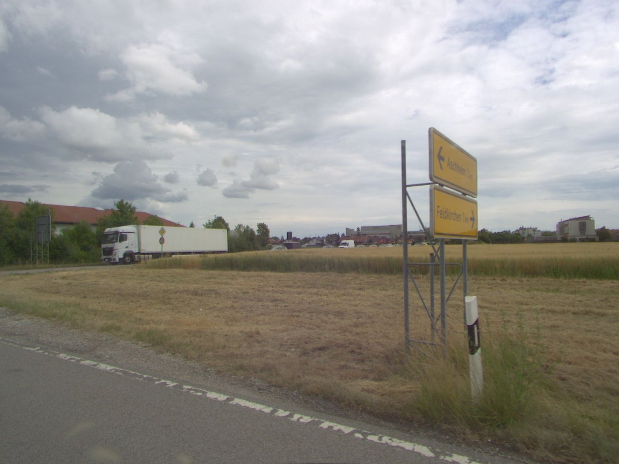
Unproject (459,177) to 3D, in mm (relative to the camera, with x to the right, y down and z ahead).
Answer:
(2120, -739, 5302)

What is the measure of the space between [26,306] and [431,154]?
1078cm

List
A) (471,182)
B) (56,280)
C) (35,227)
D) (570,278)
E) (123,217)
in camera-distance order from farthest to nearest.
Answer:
(123,217) → (35,227) → (56,280) → (570,278) → (471,182)

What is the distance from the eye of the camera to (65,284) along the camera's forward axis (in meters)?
16.1

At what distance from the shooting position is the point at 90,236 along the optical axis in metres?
50.3

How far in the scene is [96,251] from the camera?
49041mm

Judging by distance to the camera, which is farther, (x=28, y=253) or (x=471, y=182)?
(x=28, y=253)

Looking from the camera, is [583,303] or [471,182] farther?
[583,303]

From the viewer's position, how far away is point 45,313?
341 inches

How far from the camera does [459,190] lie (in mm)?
5079

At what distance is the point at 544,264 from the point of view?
17260mm

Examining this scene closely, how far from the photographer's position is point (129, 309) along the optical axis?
9.81m

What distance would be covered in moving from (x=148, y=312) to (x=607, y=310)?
1088cm

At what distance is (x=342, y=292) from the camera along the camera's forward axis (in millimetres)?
12732

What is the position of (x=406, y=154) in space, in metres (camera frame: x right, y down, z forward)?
(1.30, -1.00, 5.06)

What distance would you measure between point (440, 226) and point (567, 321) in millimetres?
5254

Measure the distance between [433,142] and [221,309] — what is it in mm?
7345

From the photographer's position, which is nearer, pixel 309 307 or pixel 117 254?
pixel 309 307

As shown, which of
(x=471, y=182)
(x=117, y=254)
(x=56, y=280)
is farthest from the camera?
(x=117, y=254)

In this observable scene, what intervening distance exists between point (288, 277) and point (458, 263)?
838 cm

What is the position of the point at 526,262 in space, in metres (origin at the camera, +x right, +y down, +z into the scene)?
(10.21, 1.39, 17.51)

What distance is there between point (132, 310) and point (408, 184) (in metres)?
7.91

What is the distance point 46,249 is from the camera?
142 ft
